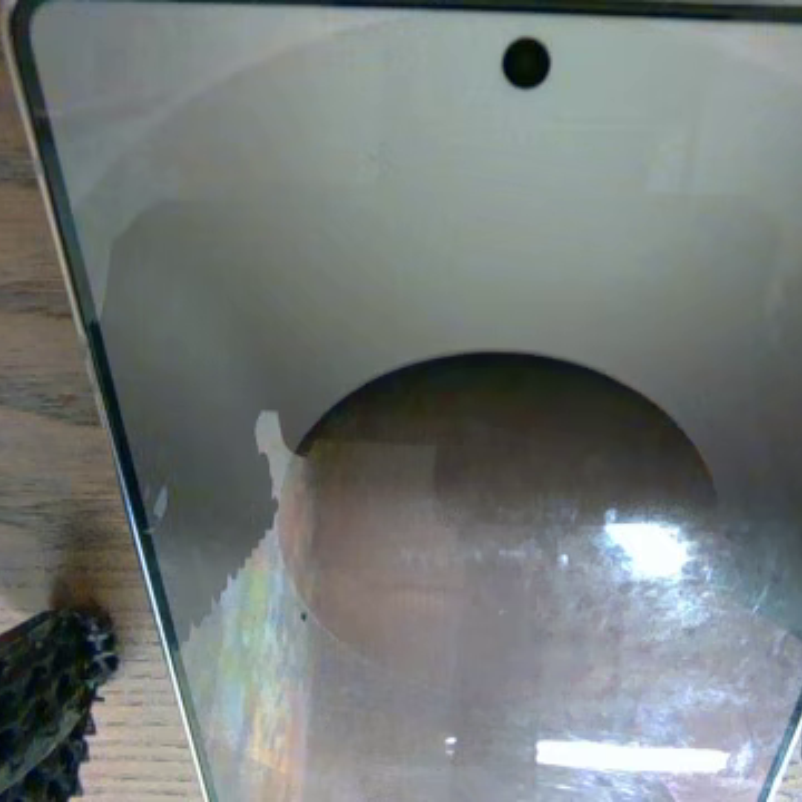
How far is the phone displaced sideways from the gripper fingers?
Right: 0.6 centimetres.
